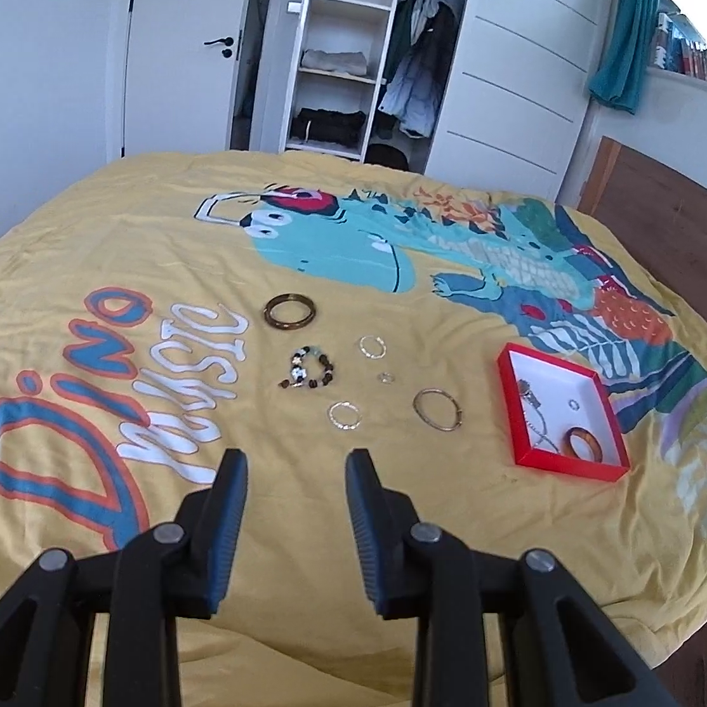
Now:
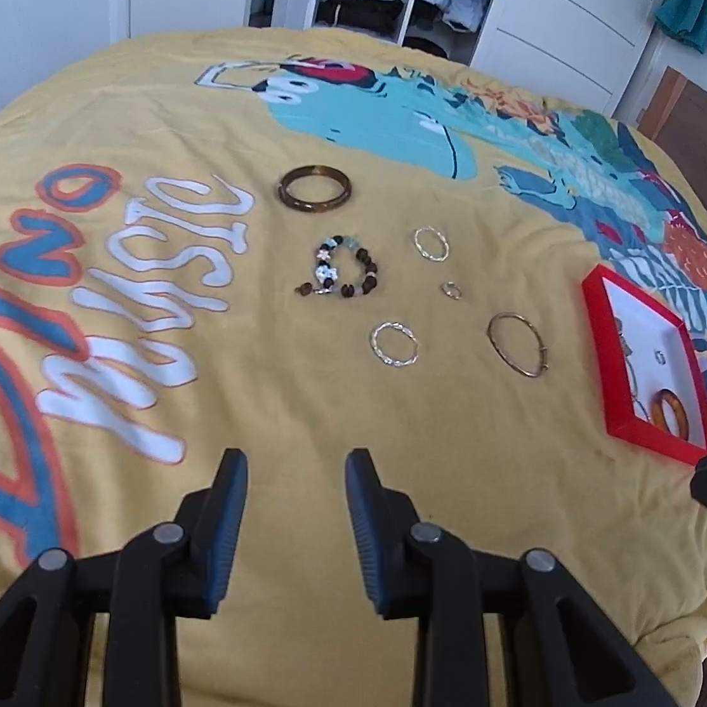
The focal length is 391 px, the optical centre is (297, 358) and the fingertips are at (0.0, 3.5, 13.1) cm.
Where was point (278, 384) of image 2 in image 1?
[271, 441]
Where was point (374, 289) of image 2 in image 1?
[331, 381]
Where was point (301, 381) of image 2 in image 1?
[284, 440]
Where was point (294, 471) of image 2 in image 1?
[283, 489]
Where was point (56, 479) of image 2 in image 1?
[135, 496]
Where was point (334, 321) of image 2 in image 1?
[304, 403]
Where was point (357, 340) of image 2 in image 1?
[319, 414]
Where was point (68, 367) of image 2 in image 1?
[137, 430]
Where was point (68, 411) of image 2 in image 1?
[141, 456]
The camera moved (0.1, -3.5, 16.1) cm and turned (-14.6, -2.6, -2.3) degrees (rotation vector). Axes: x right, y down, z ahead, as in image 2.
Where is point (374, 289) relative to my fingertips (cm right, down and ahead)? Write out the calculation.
In image 1: (331, 381)
Lens distortion: too large to triangulate
Depth: about 31.7 cm
Right of the camera: about 6.4 cm
Down from the camera: about -5.8 cm
Offset = (right, down, depth) - fingertips = (6.4, -5.8, 31.7) - (0.0, 3.5, 13.1) = (6.4, -9.3, 18.6) cm
Is that point where the fingertips would close? no
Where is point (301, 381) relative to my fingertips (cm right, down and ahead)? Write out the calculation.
In image 1: (284, 440)
Lens distortion: small
Corrected for the turn = (284, 440) rotated by (14.6, 2.6, 2.3) degrees = (301, 339)
Parallax in y = 339 - 381 = -42 px
Pixels from centre = 339 - 358 = -19 px
Depth = (focal length * move down - pixels from centre * move ahead) / parallax = (391 * (-3.5) - (-19) * 16.1) / (-42) = (-1368.5 - (-305.9)) / (-42) = -1062.6 / (-42) = 25.3 cm
Right of the camera = (x - centre x) * depth / focal length = (301 - 297) * 25.3 / 391 = 0.3 cm
Down from the camera = (y - centre y) * depth / focal length = (381 - 358) * 25.3 / 391 = 1.5 cm
Offset = (right, down, depth) - fingertips = (0.3, 1.5, 25.3) - (0.0, 3.5, 13.1) = (0.3, -2.0, 12.2) cm
Is that point where the fingertips would close? no
